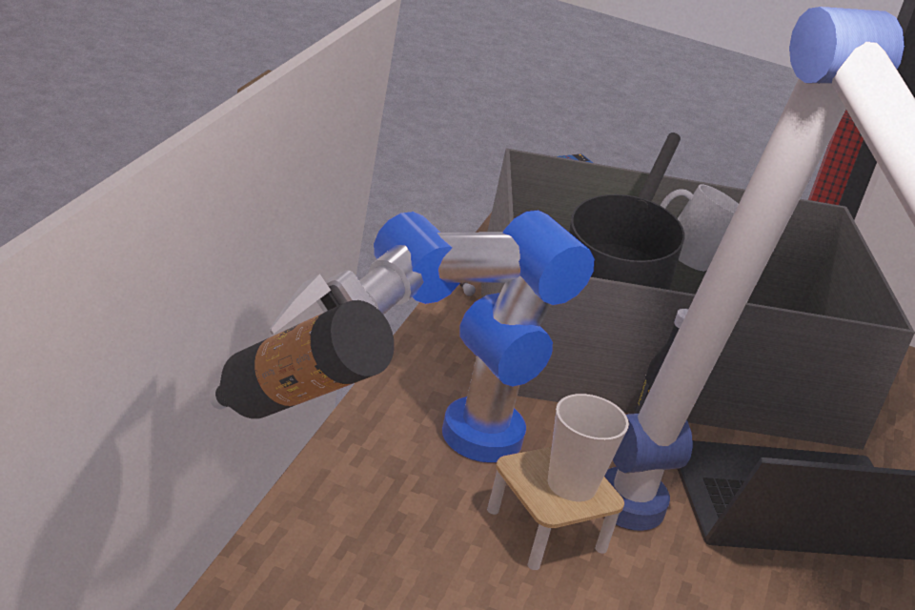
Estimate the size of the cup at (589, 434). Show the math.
Real size: about 13.3 cm
Opposite edges: (581, 501), (594, 396)
Size in pixels = sqrt((594 - 581)^2 + (501 - 396)^2) = 106 px
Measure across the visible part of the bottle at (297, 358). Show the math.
Real size: about 8.5 cm
Opposite edges: (287, 329), (313, 398)
Size in pixels = sqrt((313 - 287)^2 + (398 - 329)^2) = 74 px
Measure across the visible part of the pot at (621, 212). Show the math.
Real size: about 14.7 cm
Opposite edges: (572, 215), (668, 211)
Size in pixels = sqrt((668 - 572)^2 + (215 - 211)^2) = 96 px
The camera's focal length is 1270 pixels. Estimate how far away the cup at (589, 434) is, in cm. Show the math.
Depth = focal length * real size / size in pixels = 1270 * 13.3 / 106 = 159.3 cm
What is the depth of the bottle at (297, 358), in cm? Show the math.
Depth = focal length * real size / size in pixels = 1270 * 8.5 / 74 = 145.9 cm
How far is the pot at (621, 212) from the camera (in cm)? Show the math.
Depth = focal length * real size / size in pixels = 1270 * 14.7 / 96 = 194.5 cm
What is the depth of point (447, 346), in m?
2.003
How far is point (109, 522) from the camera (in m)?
1.838
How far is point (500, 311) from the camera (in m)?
1.692
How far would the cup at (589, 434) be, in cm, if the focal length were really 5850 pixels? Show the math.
Depth = focal length * real size / size in pixels = 5850 * 13.3 / 106 = 734.0 cm
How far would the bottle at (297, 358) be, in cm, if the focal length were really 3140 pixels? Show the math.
Depth = focal length * real size / size in pixels = 3140 * 8.5 / 74 = 360.7 cm
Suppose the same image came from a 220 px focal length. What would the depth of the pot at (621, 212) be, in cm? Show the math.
Depth = focal length * real size / size in pixels = 220 * 14.7 / 96 = 33.7 cm
